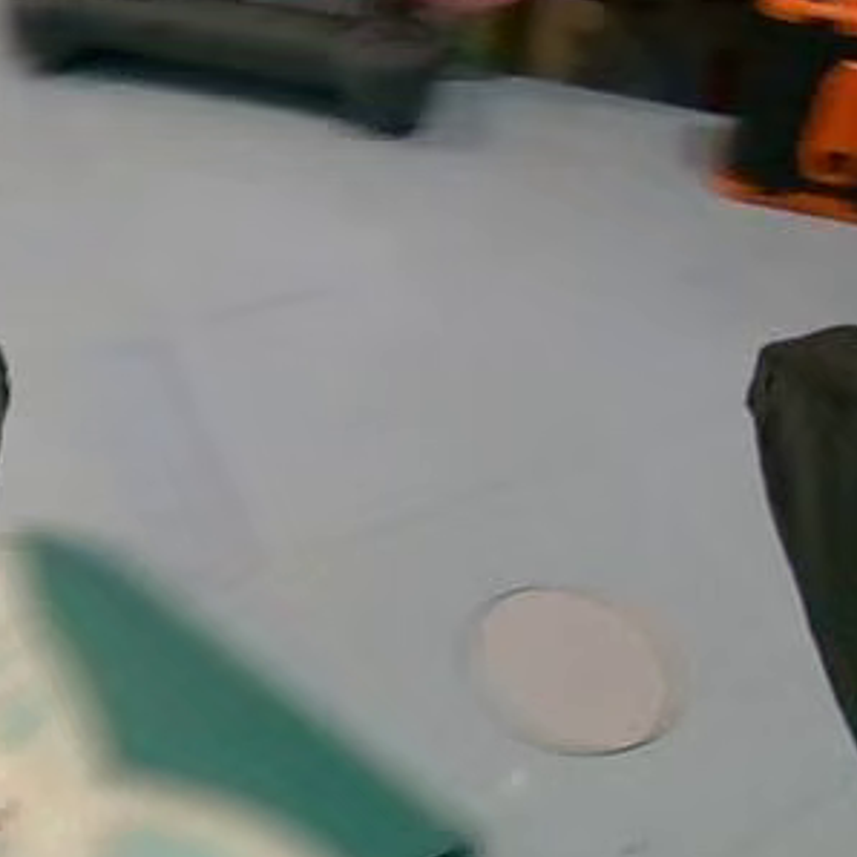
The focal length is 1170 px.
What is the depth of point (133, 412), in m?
0.337
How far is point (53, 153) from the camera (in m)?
0.475
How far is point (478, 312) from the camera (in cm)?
40.0
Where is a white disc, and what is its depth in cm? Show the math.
Location: (567, 662)
Endpoints: (473, 671), (665, 671)
Apparent size = 665 - 473 = 192 px
Physical size ≈ 4.6 cm
Depth = focal length * physical size / apparent size = 1170 * 4.6 / 192 = 28.0 cm
